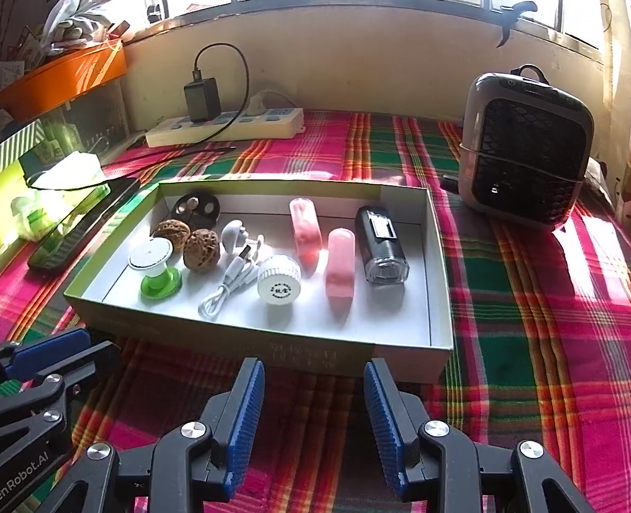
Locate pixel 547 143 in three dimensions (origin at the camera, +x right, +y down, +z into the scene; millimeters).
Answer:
(186, -96, 203)

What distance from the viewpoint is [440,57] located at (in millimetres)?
429

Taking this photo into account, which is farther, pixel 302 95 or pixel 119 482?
pixel 302 95

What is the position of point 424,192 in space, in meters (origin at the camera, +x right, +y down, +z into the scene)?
(0.085, -0.051, 0.242)

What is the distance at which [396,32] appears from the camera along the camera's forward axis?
419mm

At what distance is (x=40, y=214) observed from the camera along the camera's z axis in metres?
0.28

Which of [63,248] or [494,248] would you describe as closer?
[494,248]

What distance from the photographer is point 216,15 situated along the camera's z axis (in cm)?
43.7

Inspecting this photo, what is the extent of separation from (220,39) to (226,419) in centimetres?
59.2

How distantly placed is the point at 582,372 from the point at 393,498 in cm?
14.8

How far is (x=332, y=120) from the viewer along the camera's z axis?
0.49m

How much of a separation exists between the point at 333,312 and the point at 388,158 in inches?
9.62

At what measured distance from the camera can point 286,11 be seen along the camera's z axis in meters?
0.42

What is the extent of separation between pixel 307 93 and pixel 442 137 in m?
0.24

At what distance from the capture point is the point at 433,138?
431 mm

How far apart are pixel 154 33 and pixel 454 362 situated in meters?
0.69

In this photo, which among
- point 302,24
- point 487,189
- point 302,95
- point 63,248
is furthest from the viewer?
point 302,95

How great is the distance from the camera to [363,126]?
46.7 centimetres

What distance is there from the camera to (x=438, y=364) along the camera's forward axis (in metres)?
0.14

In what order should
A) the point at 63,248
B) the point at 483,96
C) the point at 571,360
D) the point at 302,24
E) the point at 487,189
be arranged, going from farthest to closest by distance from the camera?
the point at 302,24 > the point at 63,248 > the point at 487,189 > the point at 483,96 > the point at 571,360

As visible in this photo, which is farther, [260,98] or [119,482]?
[260,98]

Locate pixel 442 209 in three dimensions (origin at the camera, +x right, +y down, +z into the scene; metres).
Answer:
(0.118, -0.045, 0.286)

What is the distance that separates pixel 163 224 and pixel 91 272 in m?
0.07
